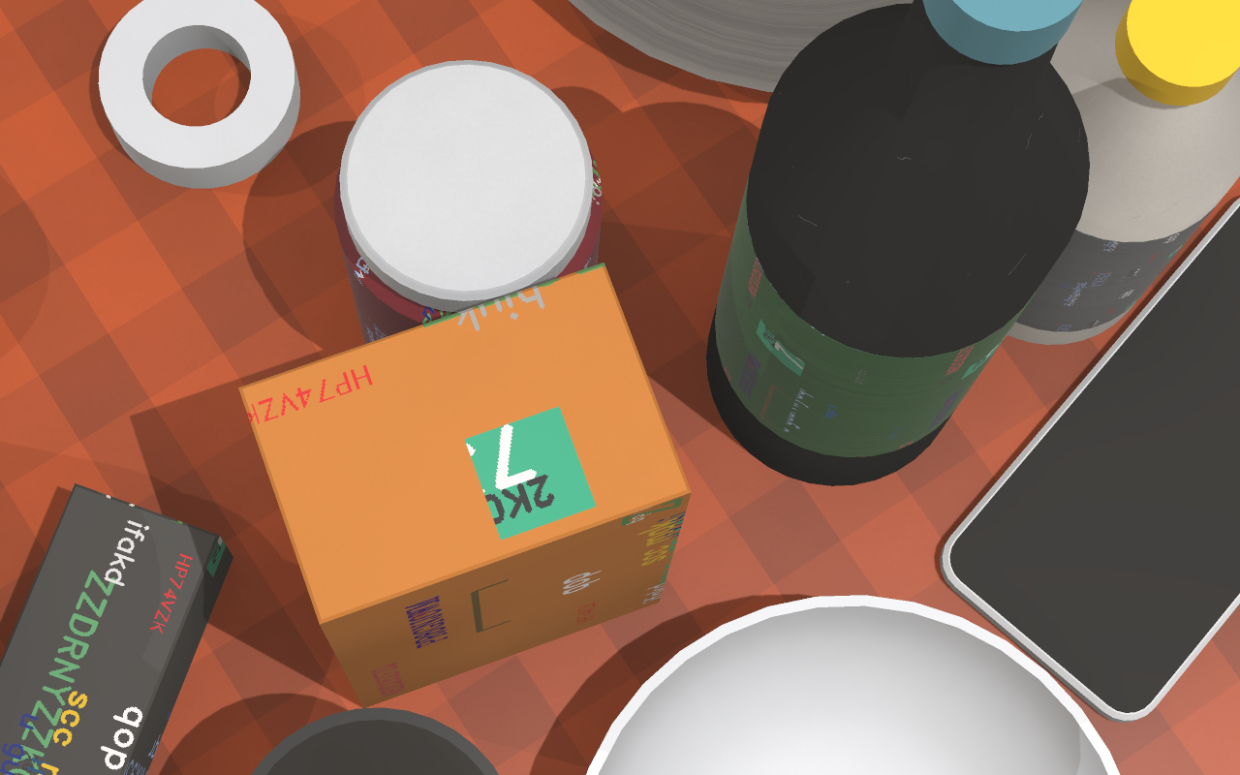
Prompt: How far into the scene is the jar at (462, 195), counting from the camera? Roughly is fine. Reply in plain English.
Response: About 64 cm.

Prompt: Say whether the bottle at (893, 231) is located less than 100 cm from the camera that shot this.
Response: yep

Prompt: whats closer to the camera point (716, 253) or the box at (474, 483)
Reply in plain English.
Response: The box at (474, 483) is nearer the lens.

